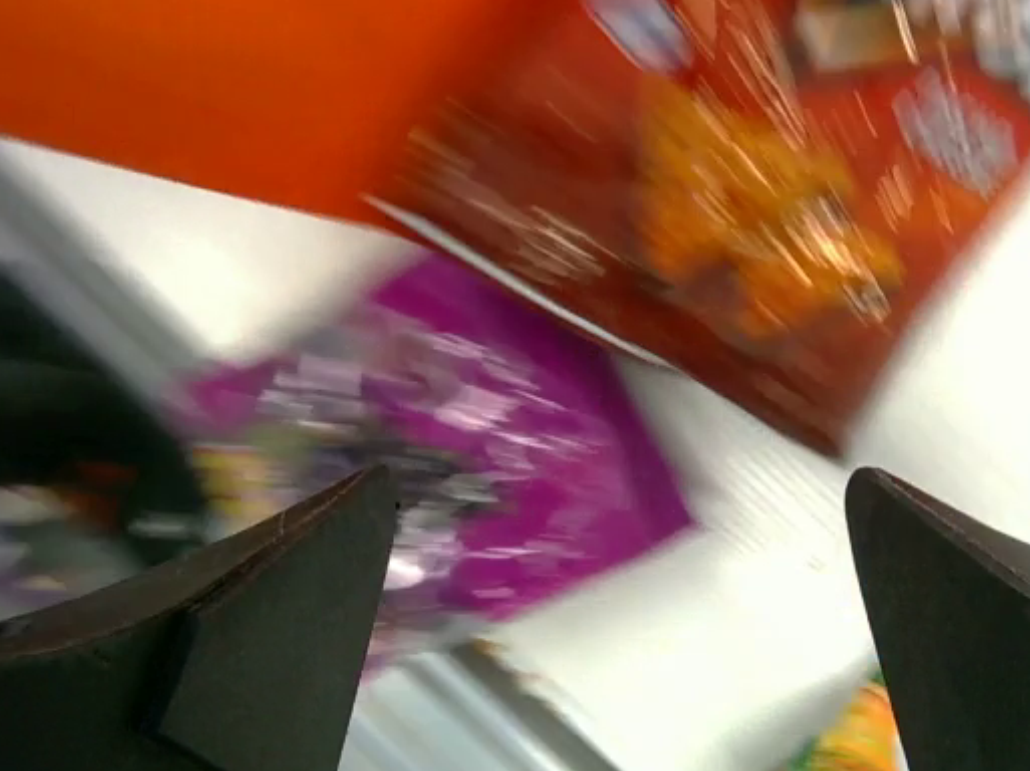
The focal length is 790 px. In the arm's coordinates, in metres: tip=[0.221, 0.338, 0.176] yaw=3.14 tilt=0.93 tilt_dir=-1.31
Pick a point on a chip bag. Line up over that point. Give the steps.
Chip bag: pixel (751, 131)
Where the gripper would land: (760, 445)
Offset right in the picture ~ 0.008 m
Offset up in the picture ~ 0.099 m
Picture right, in the arm's axes = (cos(yaw), sin(yaw)) = (cos(3.14), sin(3.14)) = (-1.000, 0.002)
Picture up, in the arm's axes = (-sin(yaw), cos(yaw)) = (-0.002, -1.000)
Move = offset right * picture right + offset up * picture up = 0.008 * (-1.000, 0.002) + 0.099 * (-0.002, -1.000) = (-0.008, -0.099) m
New position = tip + move = (0.221, 0.338) + (-0.008, -0.099) = (0.213, 0.239) m
Length of the move = sqrt((-0.008)**2 + (-0.099)**2) = 0.099 m
Lined up to begin with (within 0.02 m)? 0.099 >= 0.02, so no
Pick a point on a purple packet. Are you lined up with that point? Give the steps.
Purple packet: pixel (496, 406)
Where the gripper would land: (760, 445)
Offset right in the picture ~ -0.076 m
Offset up in the picture ~ 0.015 m
Picture right, in the arm's axes = (cos(yaw), sin(yaw)) = (cos(3.14), sin(3.14)) = (-1.000, 0.002)
Picture up, in the arm's axes = (-sin(yaw), cos(yaw)) = (-0.002, -1.000)
Move = offset right * picture right + offset up * picture up = -0.076 * (-1.000, 0.002) + 0.015 * (-0.002, -1.000) = (0.076, -0.015) m
New position = tip + move = (0.221, 0.338) + (0.076, -0.015) = (0.297, 0.323) m
Length of the move = sqrt(0.076**2 + (-0.015)**2) = 0.077 m
Lined up (within 0.02 m)? 0.077 >= 0.02, so no
